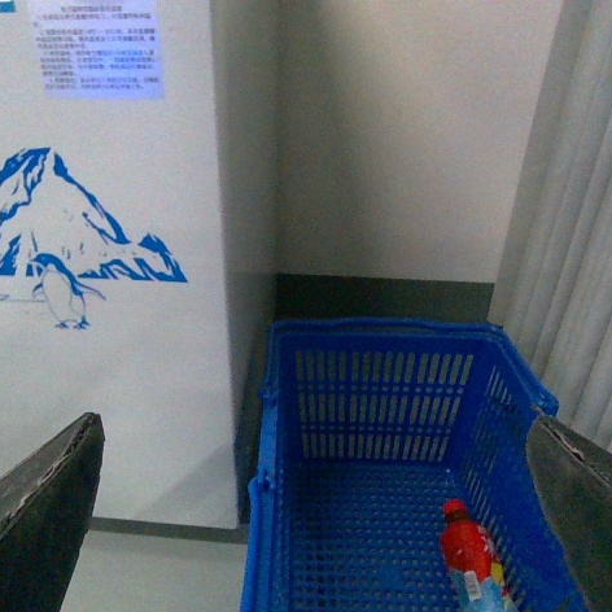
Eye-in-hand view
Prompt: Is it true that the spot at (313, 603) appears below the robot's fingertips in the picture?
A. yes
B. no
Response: A. yes

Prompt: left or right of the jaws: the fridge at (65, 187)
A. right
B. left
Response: B. left

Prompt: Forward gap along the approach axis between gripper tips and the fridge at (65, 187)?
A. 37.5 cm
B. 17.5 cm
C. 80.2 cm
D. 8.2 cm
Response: A. 37.5 cm

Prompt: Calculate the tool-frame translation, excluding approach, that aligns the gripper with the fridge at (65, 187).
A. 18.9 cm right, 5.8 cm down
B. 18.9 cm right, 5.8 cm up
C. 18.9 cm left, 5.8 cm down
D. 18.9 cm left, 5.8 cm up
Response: C. 18.9 cm left, 5.8 cm down

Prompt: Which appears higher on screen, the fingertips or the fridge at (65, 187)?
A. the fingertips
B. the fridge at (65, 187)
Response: B. the fridge at (65, 187)

